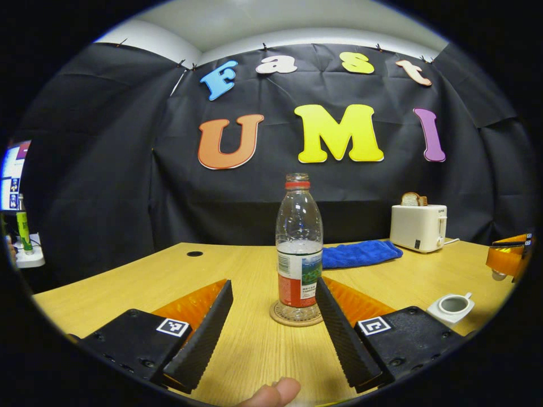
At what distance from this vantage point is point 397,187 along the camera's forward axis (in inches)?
21.43

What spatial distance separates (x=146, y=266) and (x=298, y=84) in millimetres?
940

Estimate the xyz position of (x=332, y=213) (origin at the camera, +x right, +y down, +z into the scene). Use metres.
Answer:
(0.206, 0.040, 0.574)

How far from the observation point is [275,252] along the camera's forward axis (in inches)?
20.45

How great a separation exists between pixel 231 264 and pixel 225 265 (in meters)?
0.014

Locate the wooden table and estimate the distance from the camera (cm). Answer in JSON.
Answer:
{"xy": [154, 277], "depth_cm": 28.7}

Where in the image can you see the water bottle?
(300, 248)

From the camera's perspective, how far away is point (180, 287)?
263 mm

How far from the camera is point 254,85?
679 mm

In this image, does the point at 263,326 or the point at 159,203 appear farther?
the point at 159,203

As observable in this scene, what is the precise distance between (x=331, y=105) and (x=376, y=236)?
1.987 feet

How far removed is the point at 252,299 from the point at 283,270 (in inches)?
4.48

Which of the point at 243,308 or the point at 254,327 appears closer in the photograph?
the point at 254,327

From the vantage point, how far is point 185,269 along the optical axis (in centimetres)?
35.5

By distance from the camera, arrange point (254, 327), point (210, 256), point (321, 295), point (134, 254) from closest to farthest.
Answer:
point (321, 295)
point (254, 327)
point (210, 256)
point (134, 254)

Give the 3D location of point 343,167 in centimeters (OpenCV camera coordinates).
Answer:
(24.9, -14.3, 57.8)

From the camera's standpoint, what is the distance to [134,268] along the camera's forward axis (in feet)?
1.008

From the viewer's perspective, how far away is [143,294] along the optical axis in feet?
0.684

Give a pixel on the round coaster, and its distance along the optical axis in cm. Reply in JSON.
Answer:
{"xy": [295, 318], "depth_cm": 17.2}

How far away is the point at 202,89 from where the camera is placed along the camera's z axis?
722mm
